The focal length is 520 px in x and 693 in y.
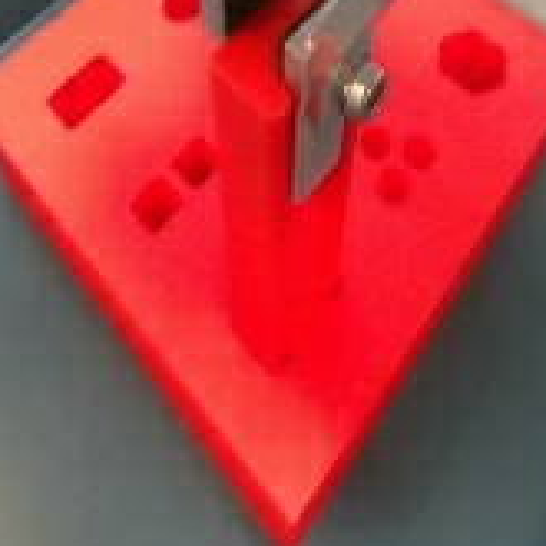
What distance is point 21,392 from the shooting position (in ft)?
0.789

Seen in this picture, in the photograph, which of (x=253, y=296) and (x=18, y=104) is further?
(x=18, y=104)

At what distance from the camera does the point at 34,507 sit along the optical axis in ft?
0.719

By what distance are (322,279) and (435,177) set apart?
2.97 inches

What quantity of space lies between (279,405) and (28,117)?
0.163m

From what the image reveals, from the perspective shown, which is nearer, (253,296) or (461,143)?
(253,296)

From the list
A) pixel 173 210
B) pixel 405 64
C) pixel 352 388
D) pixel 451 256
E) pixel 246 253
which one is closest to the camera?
pixel 246 253

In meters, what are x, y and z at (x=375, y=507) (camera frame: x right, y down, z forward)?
(0.043, 0.074, 0.222)

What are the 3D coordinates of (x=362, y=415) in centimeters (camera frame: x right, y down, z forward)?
(3.2, 3.8, 18.7)

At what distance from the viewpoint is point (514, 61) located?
26.0 cm

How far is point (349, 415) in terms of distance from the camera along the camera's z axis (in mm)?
187

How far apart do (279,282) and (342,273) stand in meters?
0.054

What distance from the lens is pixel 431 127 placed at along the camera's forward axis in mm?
242

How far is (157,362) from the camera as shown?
0.209m

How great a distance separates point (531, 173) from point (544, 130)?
0.037m

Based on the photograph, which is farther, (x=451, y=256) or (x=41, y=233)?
(x=41, y=233)

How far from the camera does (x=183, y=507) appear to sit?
0.221 m

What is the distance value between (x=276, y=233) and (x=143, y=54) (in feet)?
0.501

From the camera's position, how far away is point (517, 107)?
24.7cm

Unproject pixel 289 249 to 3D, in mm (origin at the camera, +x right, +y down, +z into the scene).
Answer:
(5, -5, 159)

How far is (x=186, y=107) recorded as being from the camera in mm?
246

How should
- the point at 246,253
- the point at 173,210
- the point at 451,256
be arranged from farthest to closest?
the point at 173,210 > the point at 451,256 > the point at 246,253

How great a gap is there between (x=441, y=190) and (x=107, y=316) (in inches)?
6.34
